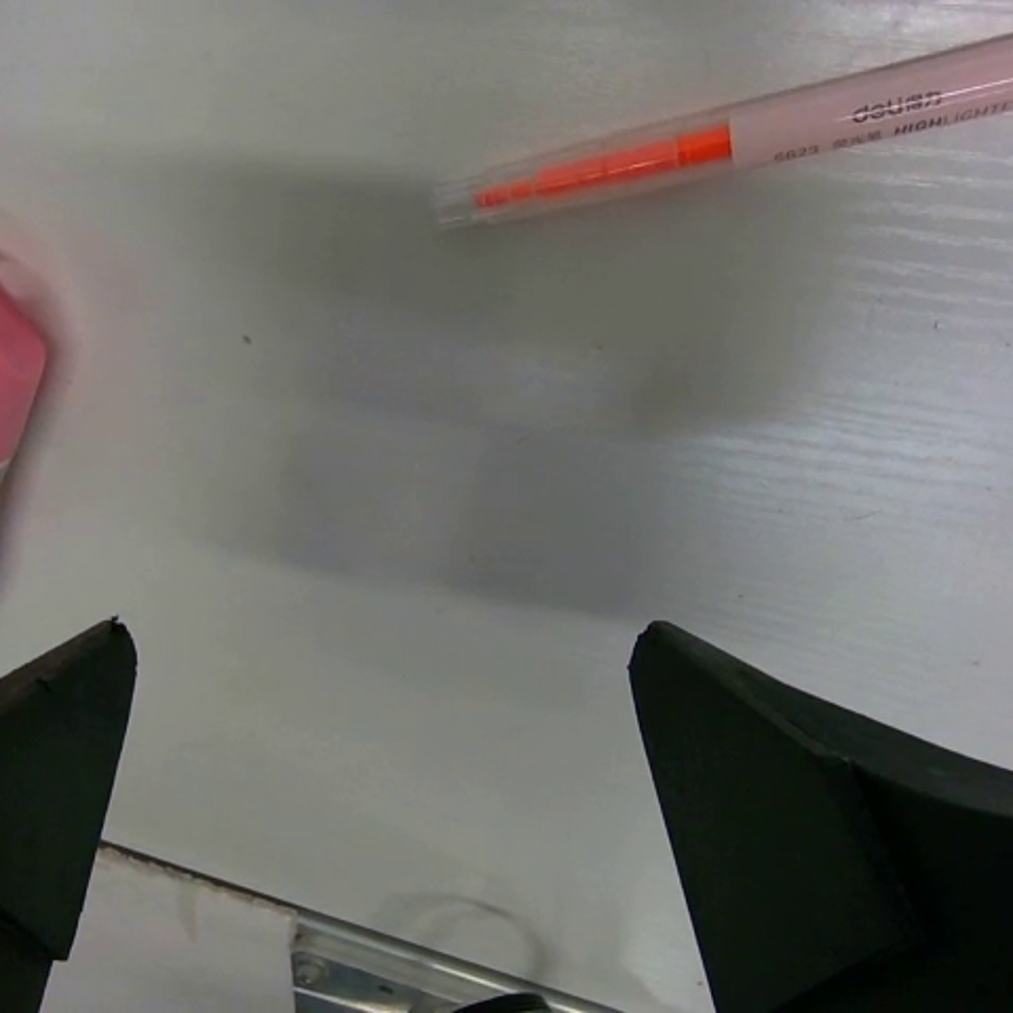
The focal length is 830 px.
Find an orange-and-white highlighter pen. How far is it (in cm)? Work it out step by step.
Pixel: (999, 74)
Endpoints: (743, 104), (758, 165)
Size in the image = sqrt((758 - 743)^2 + (165 - 104)^2) = 63 px
Real size ≈ 1.0 cm
Depth = focal length * real size / size in the image = 830 * 1.0 / 63 = 13.2 cm
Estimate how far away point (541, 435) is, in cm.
18.3
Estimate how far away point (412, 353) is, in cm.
18.2
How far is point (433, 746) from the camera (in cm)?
25.1
